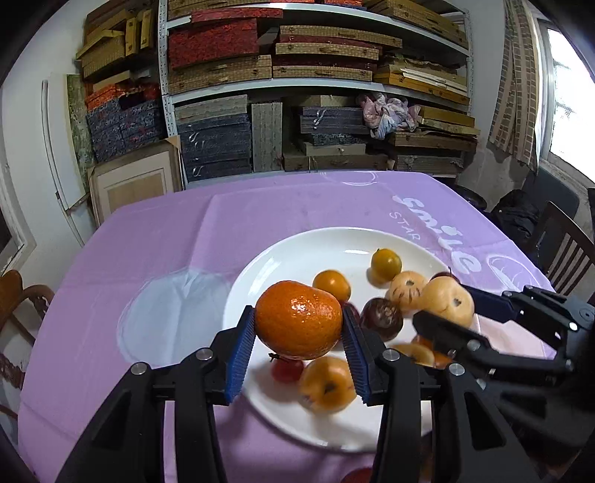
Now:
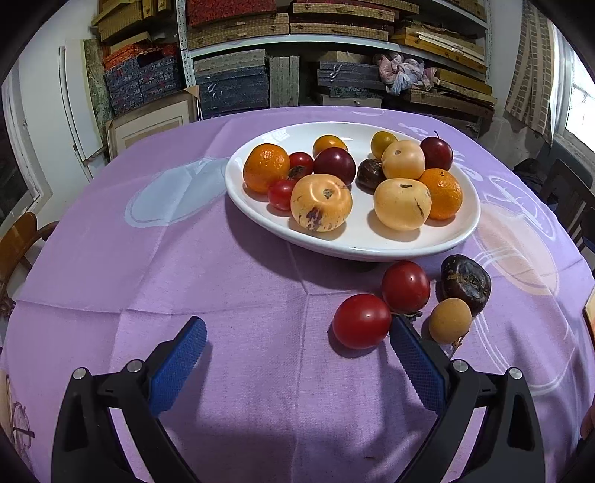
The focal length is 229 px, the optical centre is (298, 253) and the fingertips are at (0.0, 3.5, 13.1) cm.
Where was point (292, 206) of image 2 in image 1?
[301, 397]
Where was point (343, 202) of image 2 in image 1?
[350, 389]
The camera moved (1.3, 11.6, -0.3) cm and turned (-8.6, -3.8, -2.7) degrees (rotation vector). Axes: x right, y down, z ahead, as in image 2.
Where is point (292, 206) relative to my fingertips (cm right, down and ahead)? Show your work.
In image 1: (301, 397)
Lens distortion: too large to triangulate
Estimated depth ≈ 16.2 cm
Right of the camera = (x − centre x) × depth ÷ focal length = (292 − 298) × 16.2 ÷ 229 = -0.4 cm
Down from the camera = (y − centre y) × depth ÷ focal length = (206 − 253) × 16.2 ÷ 229 = -3.3 cm
Offset = (right, down, depth) − fingertips = (-0.4, -3.3, 16.2) − (0.0, 3.5, 13.1) = (-0.4, -6.8, 3.1) cm
Would closing now pinch that exact spot? no
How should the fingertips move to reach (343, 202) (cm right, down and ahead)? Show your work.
In image 1: (350, 389)
Lens distortion: too large to triangulate
Estimated depth ≈ 15.6 cm
Right of the camera = (x − centre x) × depth ÷ focal length = (343 − 298) × 15.6 ÷ 229 = 3.1 cm
Down from the camera = (y − centre y) × depth ÷ focal length = (202 − 253) × 15.6 ÷ 229 = -3.5 cm
Offset = (right, down, depth) − fingertips = (3.1, -3.5, 15.6) − (0.0, 3.5, 13.1) = (3.1, -7.0, 2.5) cm
Would closing now pinch that exact spot? no
